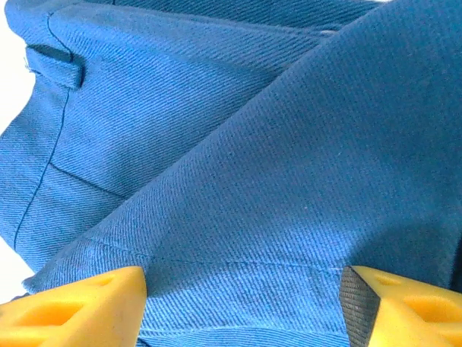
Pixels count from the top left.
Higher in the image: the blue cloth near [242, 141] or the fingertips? The blue cloth near [242, 141]
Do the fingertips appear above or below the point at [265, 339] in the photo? Above
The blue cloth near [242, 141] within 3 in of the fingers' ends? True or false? True
